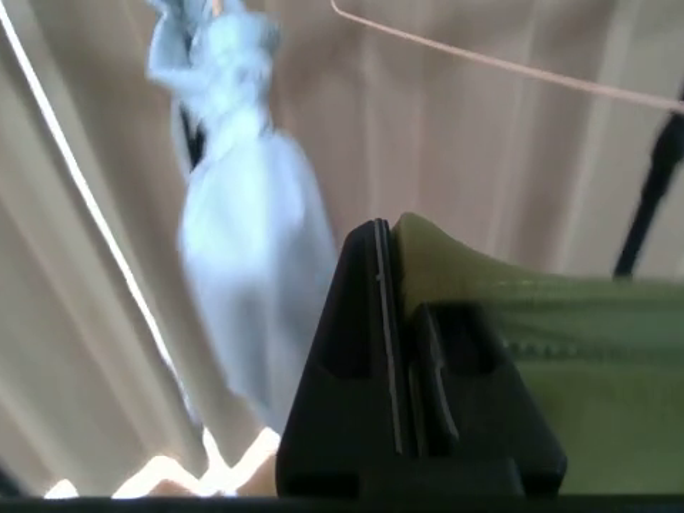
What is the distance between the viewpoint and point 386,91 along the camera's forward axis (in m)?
0.54

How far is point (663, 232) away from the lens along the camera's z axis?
31.52 inches

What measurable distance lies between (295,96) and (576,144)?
40.9 cm

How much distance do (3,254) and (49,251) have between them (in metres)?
0.06

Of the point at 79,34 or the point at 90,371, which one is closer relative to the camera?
the point at 79,34

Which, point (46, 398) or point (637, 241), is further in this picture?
point (46, 398)

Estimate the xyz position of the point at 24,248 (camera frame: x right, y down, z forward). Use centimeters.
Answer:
(-36.8, -0.9, 54.7)

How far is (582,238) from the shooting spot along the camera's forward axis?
30.00 inches

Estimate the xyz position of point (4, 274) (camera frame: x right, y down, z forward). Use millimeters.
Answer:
(-407, 21, 568)

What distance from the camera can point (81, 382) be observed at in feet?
2.31

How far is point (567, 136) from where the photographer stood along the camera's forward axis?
636 mm

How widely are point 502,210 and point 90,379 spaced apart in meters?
0.67

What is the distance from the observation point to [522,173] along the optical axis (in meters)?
0.66

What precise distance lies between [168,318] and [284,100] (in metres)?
0.35

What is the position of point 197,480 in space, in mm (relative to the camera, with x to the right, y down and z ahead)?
(-283, 443, 916)

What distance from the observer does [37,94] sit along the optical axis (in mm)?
444

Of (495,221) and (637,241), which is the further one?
(495,221)

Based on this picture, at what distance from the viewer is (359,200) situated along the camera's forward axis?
0.62 m

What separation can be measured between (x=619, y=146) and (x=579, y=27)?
0.656 ft

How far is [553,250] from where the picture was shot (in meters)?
0.77

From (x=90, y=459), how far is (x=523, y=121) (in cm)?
89.0
